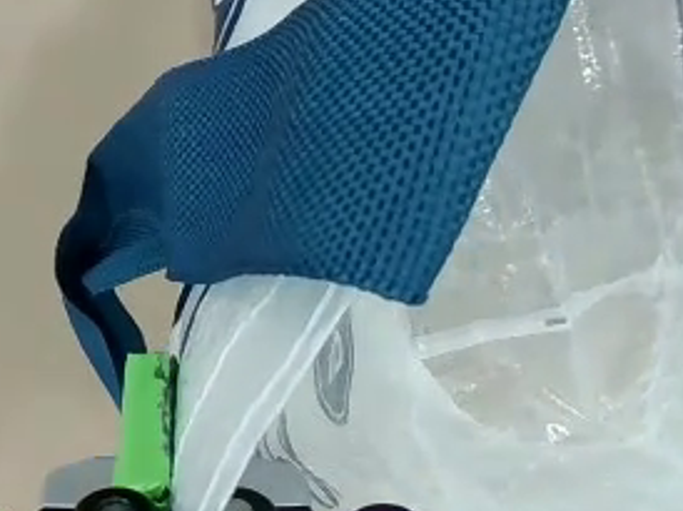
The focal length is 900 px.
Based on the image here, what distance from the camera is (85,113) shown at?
13.43 inches

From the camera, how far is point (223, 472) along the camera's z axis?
106 mm

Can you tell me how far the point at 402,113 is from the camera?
3.72 inches

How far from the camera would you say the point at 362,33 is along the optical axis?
96 millimetres

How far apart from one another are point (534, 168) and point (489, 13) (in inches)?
10.36

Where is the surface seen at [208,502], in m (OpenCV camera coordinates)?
(-0.015, 0.030, 0.104)

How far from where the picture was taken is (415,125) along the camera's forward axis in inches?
3.71

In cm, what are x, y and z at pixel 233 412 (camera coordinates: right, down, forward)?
(-1.3, 1.9, 10.8)

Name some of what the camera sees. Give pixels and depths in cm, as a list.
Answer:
- navy strap [357,125]: 9.7 cm

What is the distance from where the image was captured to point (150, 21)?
13.47 inches

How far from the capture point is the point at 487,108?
0.092 m

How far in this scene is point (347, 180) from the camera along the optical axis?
98 millimetres
